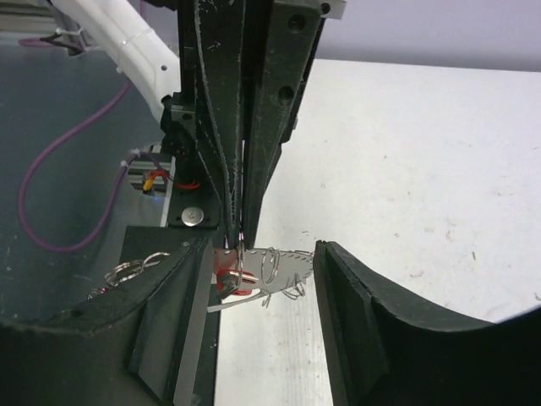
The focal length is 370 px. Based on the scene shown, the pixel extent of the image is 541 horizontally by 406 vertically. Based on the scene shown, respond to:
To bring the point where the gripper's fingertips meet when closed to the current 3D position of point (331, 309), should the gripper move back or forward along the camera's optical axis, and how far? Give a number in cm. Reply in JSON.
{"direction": "back", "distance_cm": 3.5}

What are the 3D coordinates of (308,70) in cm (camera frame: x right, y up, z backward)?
(2.0, 7.0, -19.5)

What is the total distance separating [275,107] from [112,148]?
0.456 m

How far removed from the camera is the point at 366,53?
710 millimetres

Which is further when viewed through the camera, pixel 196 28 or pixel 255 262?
pixel 255 262

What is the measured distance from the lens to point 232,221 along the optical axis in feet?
0.617

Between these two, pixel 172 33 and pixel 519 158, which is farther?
pixel 172 33

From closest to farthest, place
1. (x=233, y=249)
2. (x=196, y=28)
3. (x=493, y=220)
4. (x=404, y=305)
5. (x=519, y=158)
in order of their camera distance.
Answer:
1. (x=404, y=305)
2. (x=196, y=28)
3. (x=233, y=249)
4. (x=493, y=220)
5. (x=519, y=158)

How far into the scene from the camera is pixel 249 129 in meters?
0.183

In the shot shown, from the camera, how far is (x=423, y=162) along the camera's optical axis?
1.929 feet

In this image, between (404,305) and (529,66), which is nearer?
(404,305)

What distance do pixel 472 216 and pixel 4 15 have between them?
35.85 inches

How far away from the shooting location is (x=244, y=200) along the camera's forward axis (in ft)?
0.616

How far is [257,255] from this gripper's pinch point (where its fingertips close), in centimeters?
5.6

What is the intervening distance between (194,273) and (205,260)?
0.021m

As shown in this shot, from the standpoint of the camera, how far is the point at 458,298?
48.0 centimetres

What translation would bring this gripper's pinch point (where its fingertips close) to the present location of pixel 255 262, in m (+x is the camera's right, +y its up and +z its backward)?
(-0.005, -0.015, -0.056)

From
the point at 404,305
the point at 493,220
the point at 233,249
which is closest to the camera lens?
the point at 404,305

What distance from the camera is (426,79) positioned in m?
0.687

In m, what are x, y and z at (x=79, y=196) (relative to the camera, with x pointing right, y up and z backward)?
(-0.270, 0.009, -0.516)

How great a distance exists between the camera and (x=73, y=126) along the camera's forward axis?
22.72 inches

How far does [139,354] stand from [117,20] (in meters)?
0.436

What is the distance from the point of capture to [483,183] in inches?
22.65

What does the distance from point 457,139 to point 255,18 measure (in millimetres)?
554

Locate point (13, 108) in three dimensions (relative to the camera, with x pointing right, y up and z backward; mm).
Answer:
(-416, 153, -587)

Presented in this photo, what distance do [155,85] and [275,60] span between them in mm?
290

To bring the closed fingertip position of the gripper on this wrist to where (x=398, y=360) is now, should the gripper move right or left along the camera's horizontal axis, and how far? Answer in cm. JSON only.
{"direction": "right", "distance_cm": 2.4}
